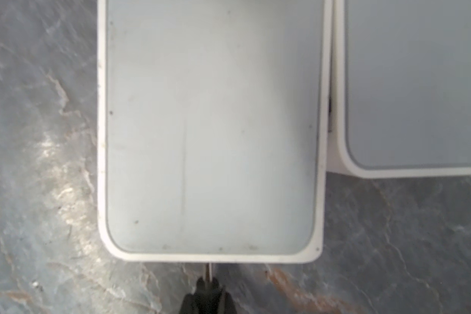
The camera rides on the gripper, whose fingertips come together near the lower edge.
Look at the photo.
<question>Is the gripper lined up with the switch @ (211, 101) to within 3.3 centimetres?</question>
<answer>no</answer>
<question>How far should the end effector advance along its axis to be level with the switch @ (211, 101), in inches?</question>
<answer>0.7 inches</answer>
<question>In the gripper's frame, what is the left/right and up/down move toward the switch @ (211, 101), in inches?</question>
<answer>0.1 inches to the right and 2.7 inches up</answer>
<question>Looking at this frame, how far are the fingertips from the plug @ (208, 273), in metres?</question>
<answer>0.012 metres</answer>
